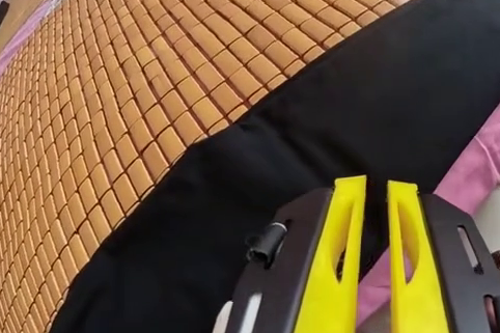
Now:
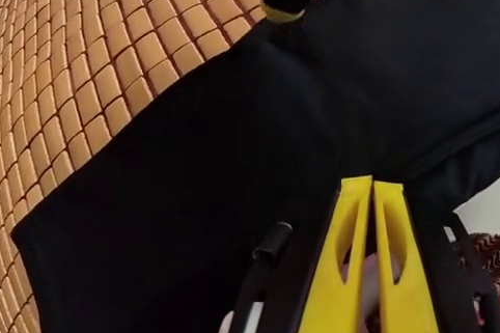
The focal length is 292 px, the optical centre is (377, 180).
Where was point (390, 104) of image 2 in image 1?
[376, 167]
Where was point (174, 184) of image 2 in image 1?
[208, 258]
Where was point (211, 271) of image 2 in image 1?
hidden
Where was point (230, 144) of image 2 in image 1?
[248, 221]
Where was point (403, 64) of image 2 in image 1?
[383, 128]
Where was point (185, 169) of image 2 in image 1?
[214, 245]
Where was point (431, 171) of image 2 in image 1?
hidden
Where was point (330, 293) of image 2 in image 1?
moved
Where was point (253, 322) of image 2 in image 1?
on the gripper
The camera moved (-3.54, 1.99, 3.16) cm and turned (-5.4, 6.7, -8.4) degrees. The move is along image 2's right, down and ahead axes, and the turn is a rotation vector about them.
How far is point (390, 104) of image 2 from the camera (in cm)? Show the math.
Same point in image 1: (376, 167)
Lens distortion: small
With the camera's turn undone = (376, 167) rotated by (5.4, -6.7, 8.4) degrees = (346, 137)
Shift in x = 346 - 390 = -44 px
Pixels from centre = 346 - 377 = -31 px
Depth = (focal length * move right - pixels from centre * move ahead) / shift = (292 * (-3.54) - (-31) * 3.16) / (-44) = (-1033.68 - (-97.96)) / (-44) = -935.72 / (-44) = 21.3 cm
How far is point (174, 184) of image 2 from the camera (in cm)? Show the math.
Same point in image 1: (208, 258)
Lens distortion: too large to triangulate
Estimated depth ~ 17.4 cm
